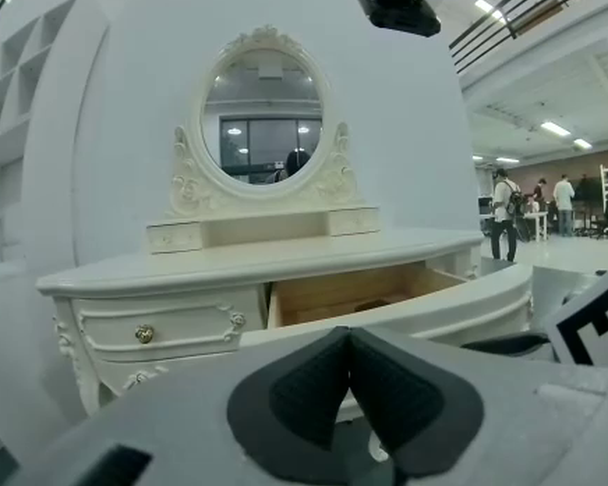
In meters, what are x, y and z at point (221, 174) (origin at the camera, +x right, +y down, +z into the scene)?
(-0.279, -0.221, 0.671)

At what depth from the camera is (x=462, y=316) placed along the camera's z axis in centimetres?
16.5

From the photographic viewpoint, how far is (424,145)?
0.761m

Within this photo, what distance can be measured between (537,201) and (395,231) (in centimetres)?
640.3

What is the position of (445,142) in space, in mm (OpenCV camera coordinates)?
(652, -474, 777)

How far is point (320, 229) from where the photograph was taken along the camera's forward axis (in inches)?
25.83

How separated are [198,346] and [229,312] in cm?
8.4

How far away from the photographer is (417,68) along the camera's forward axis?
73.2 centimetres

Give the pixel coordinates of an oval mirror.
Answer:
(262, 127)

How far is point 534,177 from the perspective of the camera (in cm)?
319.4

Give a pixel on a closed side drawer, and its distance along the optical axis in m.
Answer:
[159,327], 0.319 m

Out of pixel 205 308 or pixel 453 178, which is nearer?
pixel 205 308

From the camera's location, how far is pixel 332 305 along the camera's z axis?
445 mm

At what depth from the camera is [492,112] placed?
8.297ft

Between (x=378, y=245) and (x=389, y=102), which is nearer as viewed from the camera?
(x=378, y=245)

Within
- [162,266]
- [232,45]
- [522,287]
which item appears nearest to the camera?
[522,287]

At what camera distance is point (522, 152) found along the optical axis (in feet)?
10.123

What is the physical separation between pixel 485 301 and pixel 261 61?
39.33 inches

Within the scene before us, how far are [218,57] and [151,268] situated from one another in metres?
0.772
